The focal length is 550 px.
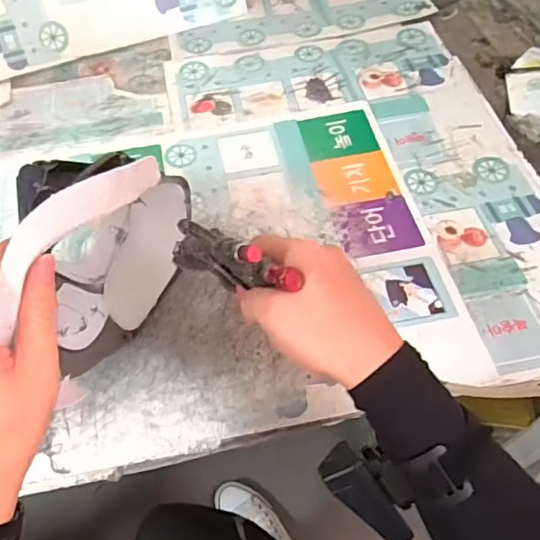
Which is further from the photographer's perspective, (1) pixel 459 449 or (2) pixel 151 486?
(2) pixel 151 486

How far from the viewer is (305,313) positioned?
1.127 ft

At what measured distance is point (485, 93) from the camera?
73.1cm

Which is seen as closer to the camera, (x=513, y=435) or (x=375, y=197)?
(x=375, y=197)

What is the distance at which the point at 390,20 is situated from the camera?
0.812m

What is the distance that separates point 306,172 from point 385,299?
0.186 meters

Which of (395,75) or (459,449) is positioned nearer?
(459,449)

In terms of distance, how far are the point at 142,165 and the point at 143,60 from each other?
1.562 feet

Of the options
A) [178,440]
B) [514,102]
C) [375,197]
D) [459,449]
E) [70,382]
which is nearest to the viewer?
[459,449]

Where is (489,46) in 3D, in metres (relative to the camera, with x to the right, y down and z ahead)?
(0.308, -0.315, 0.791)

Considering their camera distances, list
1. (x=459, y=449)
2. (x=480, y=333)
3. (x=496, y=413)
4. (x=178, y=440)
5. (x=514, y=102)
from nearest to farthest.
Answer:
(x=459, y=449), (x=178, y=440), (x=480, y=333), (x=514, y=102), (x=496, y=413)

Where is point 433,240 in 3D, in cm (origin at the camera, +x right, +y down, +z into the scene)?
(17.2, -3.1, 59.3)

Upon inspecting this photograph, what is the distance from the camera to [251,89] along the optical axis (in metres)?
0.730

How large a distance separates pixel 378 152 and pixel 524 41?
31.2 centimetres

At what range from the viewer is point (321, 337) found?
0.342m

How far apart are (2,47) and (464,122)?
2.031 feet

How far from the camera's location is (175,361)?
509mm

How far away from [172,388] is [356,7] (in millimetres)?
648

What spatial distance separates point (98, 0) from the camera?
766 mm

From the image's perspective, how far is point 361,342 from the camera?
0.343 m

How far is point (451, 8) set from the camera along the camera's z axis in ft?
2.716

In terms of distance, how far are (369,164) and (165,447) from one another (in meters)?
0.391

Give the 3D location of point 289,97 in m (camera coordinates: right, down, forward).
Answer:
(0.024, -0.227, 0.721)
